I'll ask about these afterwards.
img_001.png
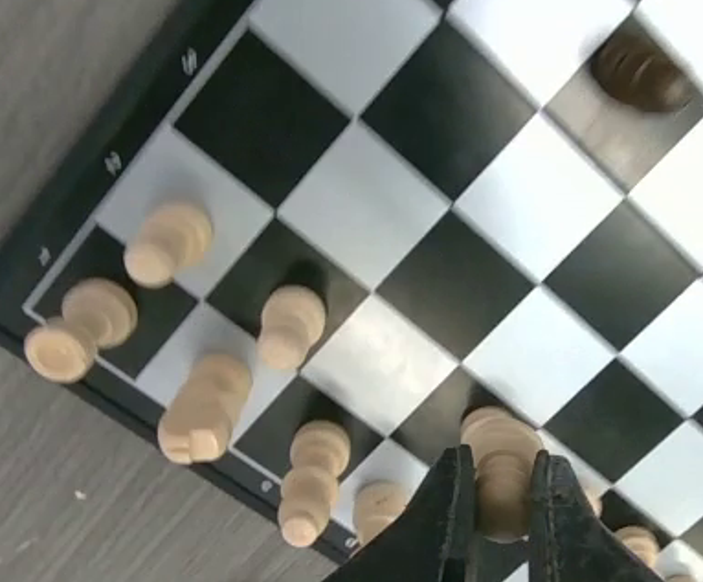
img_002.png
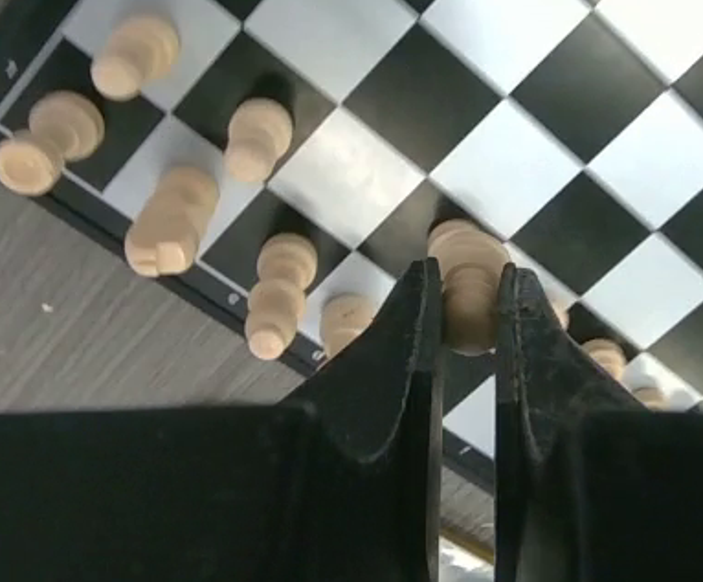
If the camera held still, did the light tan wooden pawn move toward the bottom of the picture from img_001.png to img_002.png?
no
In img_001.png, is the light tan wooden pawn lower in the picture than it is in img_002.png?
yes
